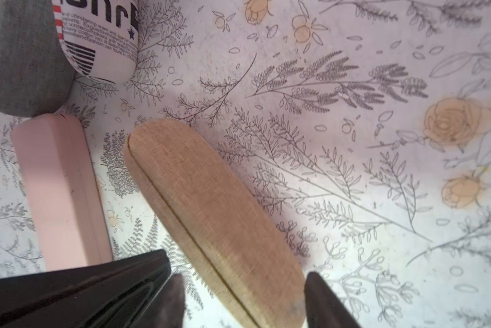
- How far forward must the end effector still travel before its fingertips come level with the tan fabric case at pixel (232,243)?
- About 3.3 cm along the axis.
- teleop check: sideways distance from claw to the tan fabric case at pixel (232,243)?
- It's 0.7 cm left.
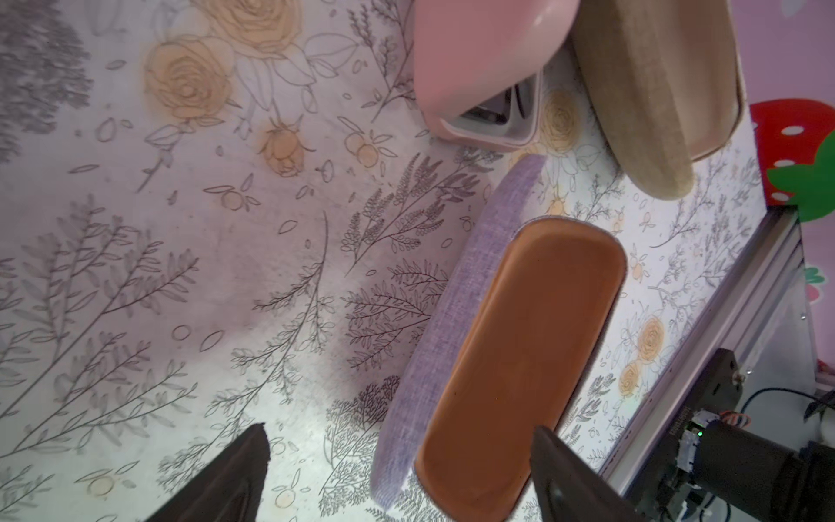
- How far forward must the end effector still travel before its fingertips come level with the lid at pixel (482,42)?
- About 6.1 cm along the axis.
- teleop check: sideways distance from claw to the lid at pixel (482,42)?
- It's 2.6 cm right.
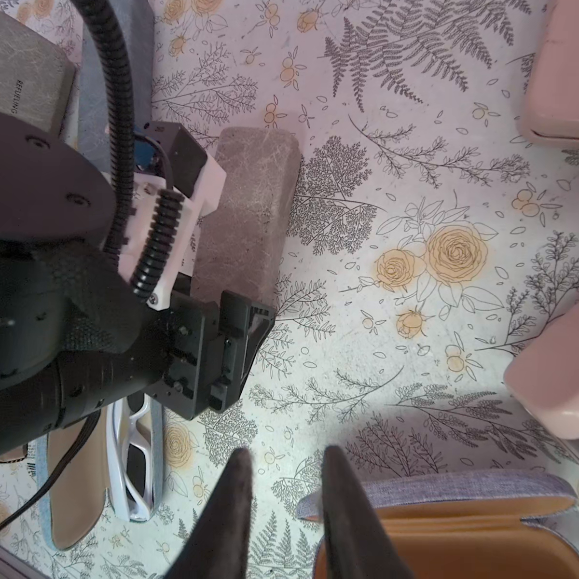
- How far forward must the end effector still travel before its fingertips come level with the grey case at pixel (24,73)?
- About 32.9 cm along the axis.
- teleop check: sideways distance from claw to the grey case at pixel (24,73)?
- It's 27.5 cm left.
